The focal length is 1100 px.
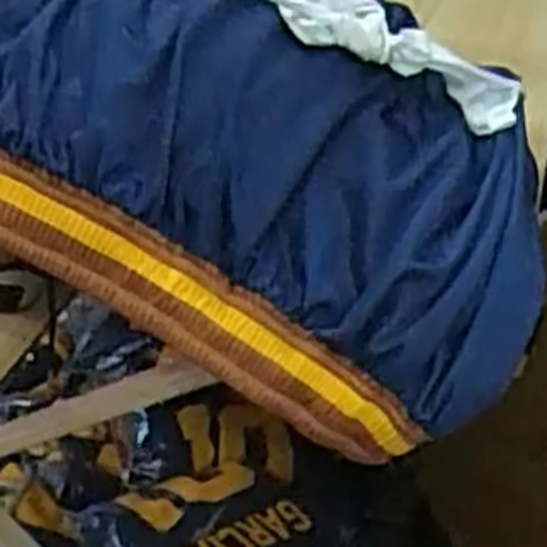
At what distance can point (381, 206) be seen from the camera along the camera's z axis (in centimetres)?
61.5

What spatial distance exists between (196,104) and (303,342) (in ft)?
0.50

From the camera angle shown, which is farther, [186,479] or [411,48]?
[186,479]

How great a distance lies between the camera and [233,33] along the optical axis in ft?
2.10

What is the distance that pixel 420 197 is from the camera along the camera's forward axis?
61.7 cm

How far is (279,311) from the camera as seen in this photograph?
0.60m

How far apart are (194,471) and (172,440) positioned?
65 millimetres

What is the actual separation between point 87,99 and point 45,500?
675 mm

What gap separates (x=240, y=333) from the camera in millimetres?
603

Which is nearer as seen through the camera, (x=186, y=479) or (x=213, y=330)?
(x=213, y=330)

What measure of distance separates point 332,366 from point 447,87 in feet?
0.60

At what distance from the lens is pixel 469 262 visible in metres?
0.62

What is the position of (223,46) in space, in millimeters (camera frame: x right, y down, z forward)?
(-29, -132, 639)

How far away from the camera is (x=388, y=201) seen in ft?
2.02

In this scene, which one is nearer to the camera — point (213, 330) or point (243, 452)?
point (213, 330)

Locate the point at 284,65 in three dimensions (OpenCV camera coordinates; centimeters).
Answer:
(0.6, -12.0, 63.8)

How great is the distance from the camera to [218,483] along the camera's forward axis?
1230 mm

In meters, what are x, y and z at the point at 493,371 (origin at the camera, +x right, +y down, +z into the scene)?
(0.121, 0.054, 0.612)

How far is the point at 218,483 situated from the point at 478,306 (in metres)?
0.67

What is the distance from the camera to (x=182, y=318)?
1.975ft

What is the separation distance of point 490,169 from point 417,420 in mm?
159
